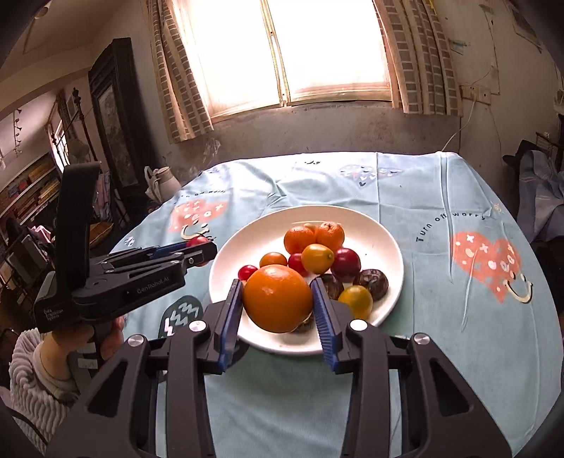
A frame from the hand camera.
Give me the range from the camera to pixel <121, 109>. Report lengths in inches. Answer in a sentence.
Relative to the camera, pixel <121, 109> sits at a depth of 42.2 in.
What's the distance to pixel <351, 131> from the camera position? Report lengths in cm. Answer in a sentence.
The distance between the lens and pixel <351, 131> is 97.6 cm.
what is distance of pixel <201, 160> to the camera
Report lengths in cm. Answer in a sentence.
In camera coordinates, pixel <201, 160> has a depth of 124.8 cm.
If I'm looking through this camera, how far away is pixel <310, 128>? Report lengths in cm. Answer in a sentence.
Relative to the camera, pixel <310, 128> sits at a depth of 104.3 cm.
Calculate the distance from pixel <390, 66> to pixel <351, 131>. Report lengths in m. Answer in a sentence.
The segment joining pixel <390, 66> and pixel <351, 131> has a length of 0.409 m.
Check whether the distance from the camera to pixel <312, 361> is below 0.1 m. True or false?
False.
